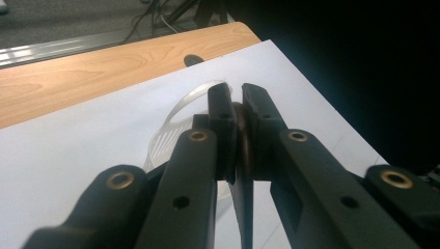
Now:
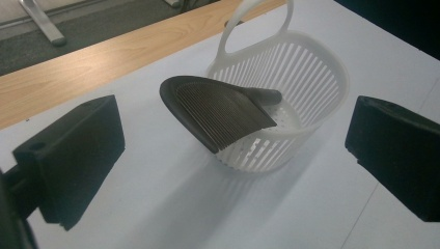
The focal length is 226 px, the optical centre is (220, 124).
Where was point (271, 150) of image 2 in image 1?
hidden
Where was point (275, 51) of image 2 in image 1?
hidden
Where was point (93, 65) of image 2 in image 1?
[46, 84]
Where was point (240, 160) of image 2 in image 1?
hidden
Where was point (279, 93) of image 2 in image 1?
hidden
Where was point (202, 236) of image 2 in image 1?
out of view
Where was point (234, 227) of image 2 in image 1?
out of view
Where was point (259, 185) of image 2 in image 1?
hidden
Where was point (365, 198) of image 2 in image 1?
[268, 237]
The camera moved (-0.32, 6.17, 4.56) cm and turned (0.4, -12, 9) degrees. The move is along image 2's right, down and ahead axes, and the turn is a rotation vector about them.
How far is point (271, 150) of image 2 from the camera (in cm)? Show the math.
Same point in image 1: hidden, so can't triangulate
Depth by eye ≈ 18.6 cm
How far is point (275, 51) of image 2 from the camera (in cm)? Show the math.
Same point in image 1: hidden, so can't triangulate
Depth by eye ≈ 23.8 cm
